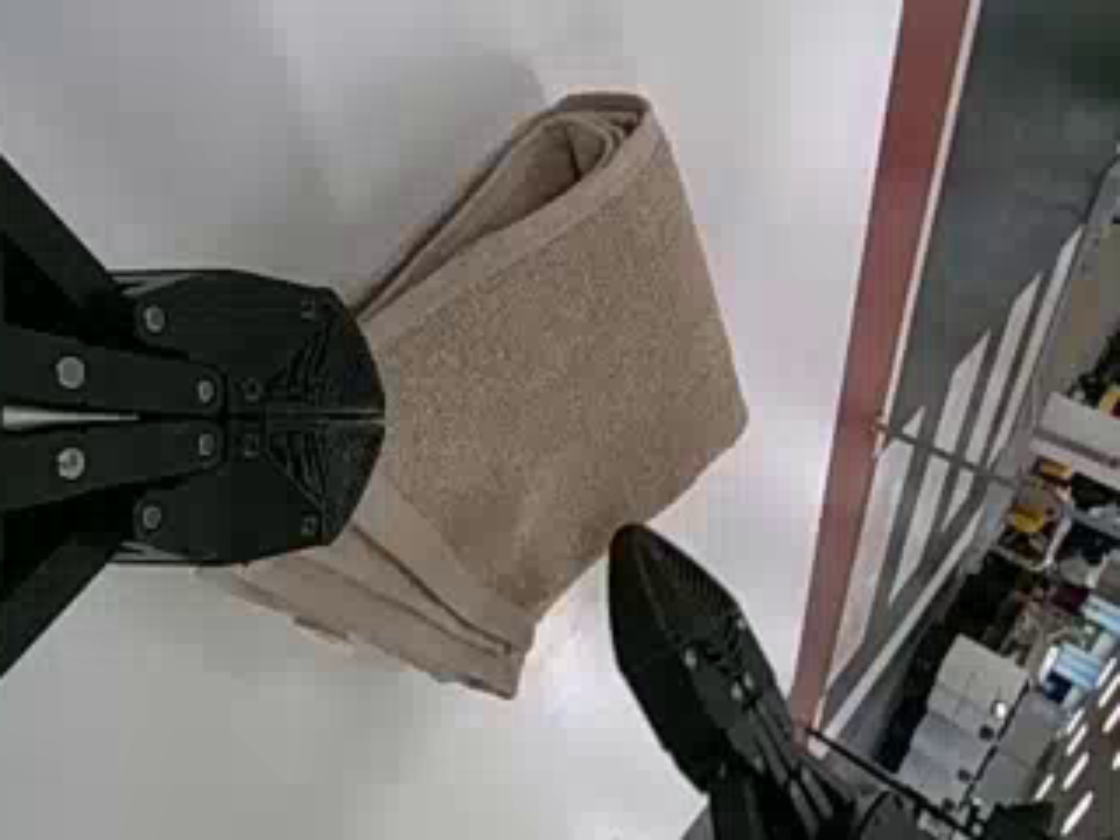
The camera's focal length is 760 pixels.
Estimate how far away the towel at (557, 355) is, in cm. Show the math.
Real size: about 19.5 cm
Edges: (315, 632), (689, 205)
Size in the image = sqrt((689 - 315)^2 + (632 - 205)^2) = 568 px
Distance = focal length * real size / size in the image = 760 * 19.5 / 568 = 26.1 cm
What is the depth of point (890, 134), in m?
2.538
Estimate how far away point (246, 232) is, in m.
0.206
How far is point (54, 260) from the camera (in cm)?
11.9
